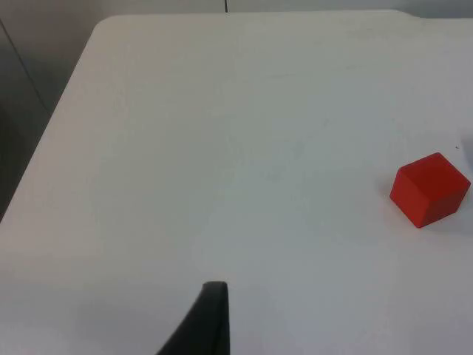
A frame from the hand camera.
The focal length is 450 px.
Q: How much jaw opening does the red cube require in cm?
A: 7 centimeters wide.
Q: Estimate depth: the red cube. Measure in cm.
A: Depth: 44 centimeters.
